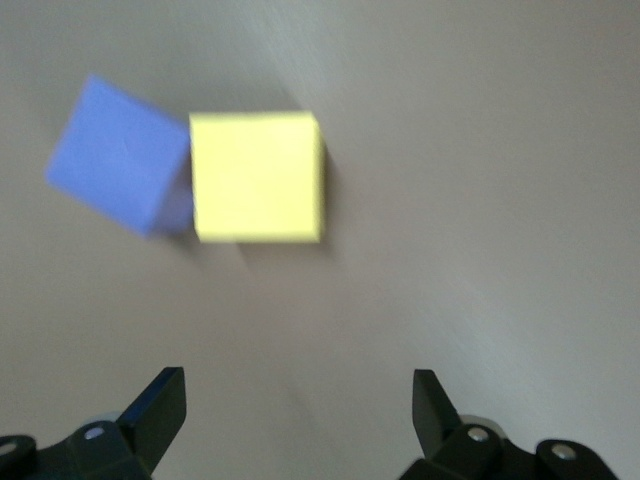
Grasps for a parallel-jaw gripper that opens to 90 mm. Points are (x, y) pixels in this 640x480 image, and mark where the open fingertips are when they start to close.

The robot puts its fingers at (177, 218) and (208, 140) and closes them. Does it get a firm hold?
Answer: No

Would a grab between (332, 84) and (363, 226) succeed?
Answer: No

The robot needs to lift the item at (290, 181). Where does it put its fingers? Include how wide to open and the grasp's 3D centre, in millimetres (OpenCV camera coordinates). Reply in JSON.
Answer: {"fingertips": [[195, 237], [214, 105]], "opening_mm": 78, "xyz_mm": [-69, -42, 227]}

